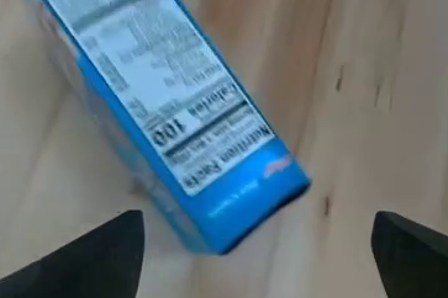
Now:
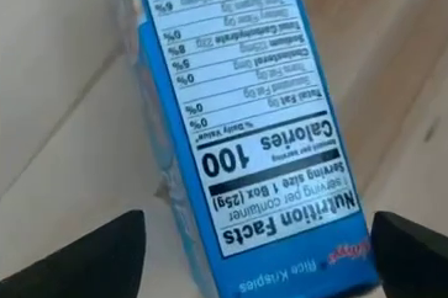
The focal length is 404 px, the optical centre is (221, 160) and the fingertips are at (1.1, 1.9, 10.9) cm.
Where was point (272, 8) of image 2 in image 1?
[166, 20]
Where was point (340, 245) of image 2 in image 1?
[269, 163]
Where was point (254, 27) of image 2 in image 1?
[158, 37]
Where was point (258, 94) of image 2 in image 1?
[175, 80]
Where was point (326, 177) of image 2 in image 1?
[243, 121]
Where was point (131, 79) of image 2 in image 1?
[83, 110]
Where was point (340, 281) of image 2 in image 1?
[279, 190]
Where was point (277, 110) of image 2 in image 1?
[193, 87]
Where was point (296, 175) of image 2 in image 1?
[221, 126]
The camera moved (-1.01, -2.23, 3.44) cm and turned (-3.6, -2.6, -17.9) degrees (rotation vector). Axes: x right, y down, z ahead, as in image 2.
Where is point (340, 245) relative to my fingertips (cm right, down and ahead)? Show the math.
In image 1: (269, 163)
Lens distortion: small
Without the rotation = (269, 163) rotated by (3.6, 2.6, 17.9) degrees = (288, 156)
Parallax in y = 156 - 245 = -89 px
Pixels from centre = 156 - 160 = -4 px
Depth = (focal length * move down - pixels from centre * move ahead) / parallax = (404 * (-2.23) - (-4) * 3.44) / (-89) = (-900.92 - (-13.76)) / (-89) = -887.16 / (-89) = 10.0 cm
Right of the camera = (x - centre x) * depth / focal length = (340 - 221) * 10.0 / 404 = 2.9 cm
Down from the camera = (y - centre y) * depth / focal length = (245 - 160) * 10.0 / 404 = 2.1 cm
From the fingertips = (right, down, depth) - fingertips = (2.9, 2.1, 10.0) - (1.1, 1.9, 10.9) = (1.8, 0.2, -0.9) cm
Between the fingers? yes
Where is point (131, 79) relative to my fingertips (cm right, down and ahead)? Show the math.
In image 1: (83, 110)
Lens distortion: small
Without the rotation = (83, 110) rotated by (3.6, 2.6, 17.9) degrees = (127, 48)
Parallax in y = 48 - 79 = -31 px
Pixels from centre = 48 - 160 = -112 px
Depth = (focal length * move down - pixels from centre * move ahead) / parallax = (404 * (-2.23) - (-112) * 3.44) / (-31) = (-900.92 - (-385.28)) / (-31) = -515.64 / (-31) = 16.6 cm
Right of the camera = (x - centre x) * depth / focal length = (131 - 221) * 16.6 / 404 = -3.7 cm
Down from the camera = (y - centre y) * depth / focal length = (79 - 160) * 16.6 / 404 = -3.3 cm
From the fingertips = (right, down, depth) - fingertips = (-3.7, -3.3, 16.6) - (1.1, 1.9, 10.9) = (-4.8, -5.2, 5.7) cm
Between the fingers? no
